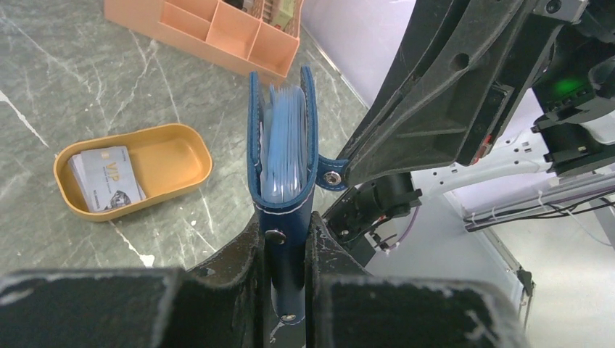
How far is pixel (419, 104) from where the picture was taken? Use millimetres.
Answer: 153 millimetres from the camera.
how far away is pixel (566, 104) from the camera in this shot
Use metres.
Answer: About 0.239 metres from the camera.
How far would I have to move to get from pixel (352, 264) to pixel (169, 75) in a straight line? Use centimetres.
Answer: The distance is about 56.2 centimetres.
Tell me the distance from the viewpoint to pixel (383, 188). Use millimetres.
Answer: Pixel (383, 188) sits about 555 millimetres away.
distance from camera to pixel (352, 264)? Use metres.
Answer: Around 0.082 metres.
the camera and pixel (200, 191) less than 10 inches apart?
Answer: Nope
